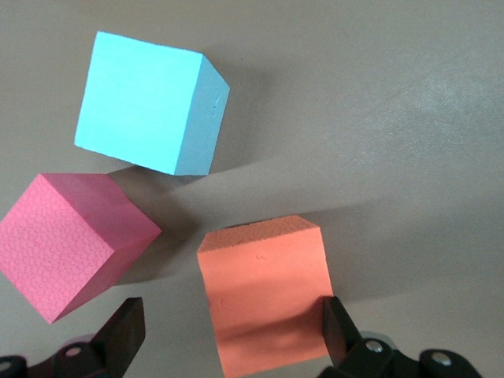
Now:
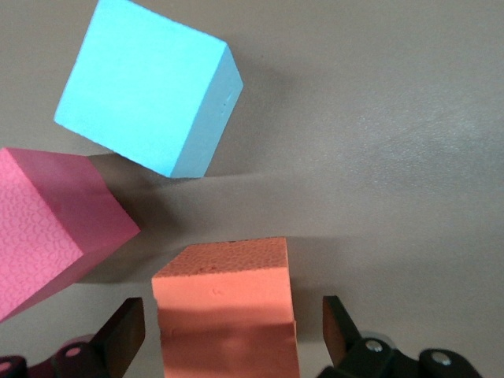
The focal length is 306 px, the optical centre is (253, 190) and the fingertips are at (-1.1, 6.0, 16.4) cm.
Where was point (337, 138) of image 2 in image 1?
[321, 119]
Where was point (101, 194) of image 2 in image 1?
[123, 203]
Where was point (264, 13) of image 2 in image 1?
[237, 21]
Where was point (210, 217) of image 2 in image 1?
[220, 209]
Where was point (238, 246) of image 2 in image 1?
[256, 225]
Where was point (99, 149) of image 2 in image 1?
[116, 165]
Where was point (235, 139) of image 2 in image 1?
[231, 136]
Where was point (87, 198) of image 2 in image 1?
[111, 207]
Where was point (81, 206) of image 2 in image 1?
[107, 214]
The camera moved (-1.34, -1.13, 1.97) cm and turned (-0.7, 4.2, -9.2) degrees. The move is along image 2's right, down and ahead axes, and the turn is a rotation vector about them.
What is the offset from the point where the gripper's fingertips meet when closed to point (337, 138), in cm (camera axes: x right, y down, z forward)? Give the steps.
In image 1: (321, 119)
Lens distortion: small
With the camera's turn undone = (321, 119) rotated by (0.7, -4.2, 9.2) degrees = (309, 126)
Shift in x = 309 - 337 = -28 px
Pixels from centre = 309 - 253 = 56 px
Depth = (focal length · move right - pixels from centre · move ahead) / shift = (306 · (-1.34) - 56 · 1.97) / (-28) = (-410.04 - 110.32) / (-28) = -520.36 / (-28) = 18.6 cm
Right of the camera = (x - centre x) · depth / focal length = (337 - 253) · 18.6 / 306 = 5.1 cm
Down from the camera = (y - centre y) · depth / focal length = (138 - 190) · 18.6 / 306 = -3.2 cm
Offset = (right, down, depth) - fingertips = (5.1, -3.2, 18.6) - (-1.1, 6.0, 16.4) = (6.2, -9.2, 2.2) cm
Would closing now pinch that exact spot? no
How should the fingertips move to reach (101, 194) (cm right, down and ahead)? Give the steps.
In image 1: (123, 203)
Lens distortion: small
With the camera's turn undone = (123, 203) rotated by (0.7, -4.2, 9.2) degrees = (96, 176)
Shift in y = 176 - 194 = -18 px
Pixels from centre = 176 - 190 = -14 px
Depth = (focal length · move down - pixels from centre · move ahead) / shift = (306 · (-1.13) - (-14) · 1.97) / (-18) = (-345.78 - (-27.58)) / (-18) = -318.2 / (-18) = 17.7 cm
Right of the camera = (x - centre x) · depth / focal length = (101 - 253) · 17.7 / 306 = -8.8 cm
Down from the camera = (y - centre y) · depth / focal length = (194 - 190) · 17.7 / 306 = 0.2 cm
Offset = (right, down, depth) - fingertips = (-8.8, 0.2, 17.7) - (-1.1, 6.0, 16.4) = (-7.7, -5.8, 1.3) cm
Would closing now pinch that exact spot? no
